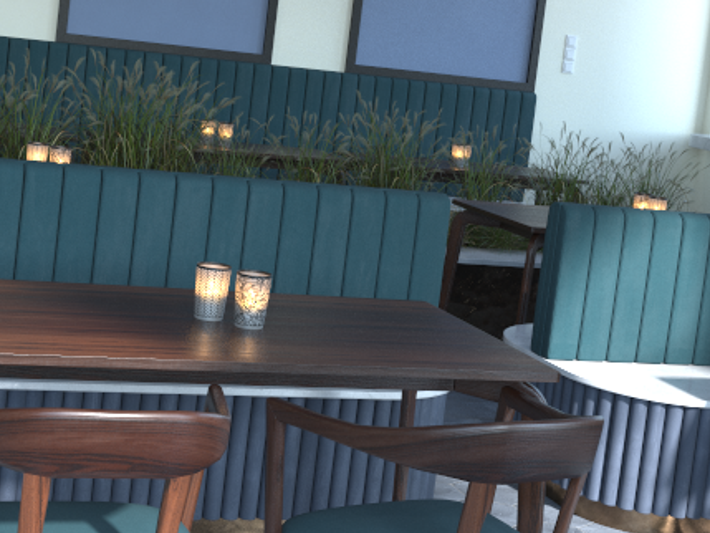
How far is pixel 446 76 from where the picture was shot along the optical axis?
9.10 metres

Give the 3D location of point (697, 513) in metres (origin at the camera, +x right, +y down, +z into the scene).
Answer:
(1.03, 0.74, 4.58)

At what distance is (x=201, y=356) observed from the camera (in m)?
2.90

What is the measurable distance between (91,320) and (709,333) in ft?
8.40

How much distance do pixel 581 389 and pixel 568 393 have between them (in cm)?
6

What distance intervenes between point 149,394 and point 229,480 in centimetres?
34

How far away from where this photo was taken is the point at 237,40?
8.58 meters

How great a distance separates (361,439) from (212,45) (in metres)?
6.14

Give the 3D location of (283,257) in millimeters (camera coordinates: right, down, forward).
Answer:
(-212, -28, 4362)

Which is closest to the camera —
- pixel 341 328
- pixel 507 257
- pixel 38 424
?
pixel 38 424

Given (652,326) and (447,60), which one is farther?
(447,60)

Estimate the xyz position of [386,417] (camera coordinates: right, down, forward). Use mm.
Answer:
(85, 415, 4126)

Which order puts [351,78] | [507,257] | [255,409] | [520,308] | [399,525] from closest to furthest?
1. [399,525]
2. [255,409]
3. [520,308]
4. [507,257]
5. [351,78]

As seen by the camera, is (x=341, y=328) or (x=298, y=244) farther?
(x=298, y=244)

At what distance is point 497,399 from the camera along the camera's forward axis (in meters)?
3.23

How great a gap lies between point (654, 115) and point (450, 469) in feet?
24.6

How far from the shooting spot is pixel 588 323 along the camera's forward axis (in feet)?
15.7

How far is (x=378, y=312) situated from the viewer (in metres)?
3.59

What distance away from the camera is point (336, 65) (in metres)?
8.85

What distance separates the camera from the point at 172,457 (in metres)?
2.38

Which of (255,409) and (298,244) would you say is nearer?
(255,409)

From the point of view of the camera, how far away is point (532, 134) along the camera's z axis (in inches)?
368

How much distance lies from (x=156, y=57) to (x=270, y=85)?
72 centimetres
